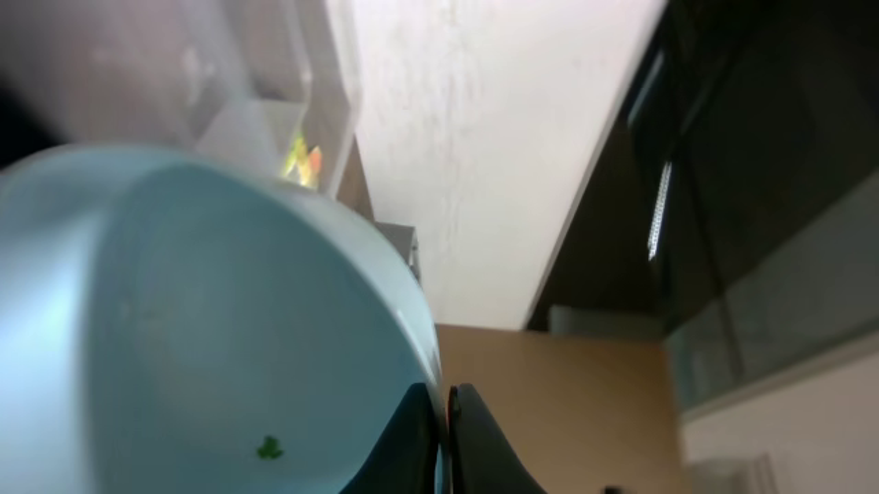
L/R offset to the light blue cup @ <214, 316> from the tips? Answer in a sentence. The off-center distance of the light blue cup @ <214, 316> from the gripper centerline is 7 centimeters to the left.
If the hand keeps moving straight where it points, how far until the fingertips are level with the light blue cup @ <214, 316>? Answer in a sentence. The forward distance from the fingertips along the gripper's pointing direction to the light blue cup @ <214, 316> is 5 centimeters.
